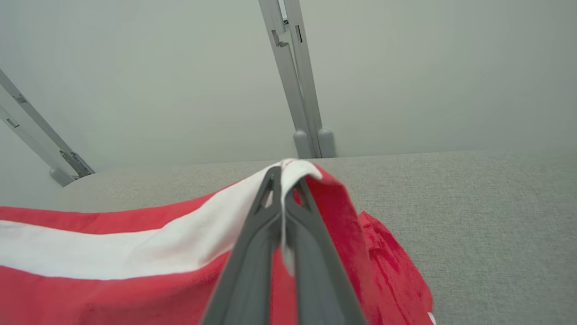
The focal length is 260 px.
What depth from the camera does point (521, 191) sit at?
297mm

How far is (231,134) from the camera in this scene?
0.78m

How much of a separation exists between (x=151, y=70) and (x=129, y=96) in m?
0.15

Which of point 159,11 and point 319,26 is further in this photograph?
point 159,11

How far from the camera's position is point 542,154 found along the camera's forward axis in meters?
0.34

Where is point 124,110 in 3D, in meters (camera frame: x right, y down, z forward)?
(-0.532, -0.166, 0.808)

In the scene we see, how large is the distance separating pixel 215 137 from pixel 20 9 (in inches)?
25.21

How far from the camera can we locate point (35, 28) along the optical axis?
0.66 metres

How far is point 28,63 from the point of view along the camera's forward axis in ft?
2.48

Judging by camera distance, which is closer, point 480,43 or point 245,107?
point 480,43

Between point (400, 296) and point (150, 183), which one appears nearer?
point (400, 296)

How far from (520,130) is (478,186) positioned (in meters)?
0.40

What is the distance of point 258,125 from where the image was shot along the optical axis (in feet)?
2.39

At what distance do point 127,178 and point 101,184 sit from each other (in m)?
0.06

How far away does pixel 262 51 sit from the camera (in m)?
0.58

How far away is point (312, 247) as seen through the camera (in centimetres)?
6.9

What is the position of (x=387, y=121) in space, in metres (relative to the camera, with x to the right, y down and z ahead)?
(0.233, -0.099, 0.634)
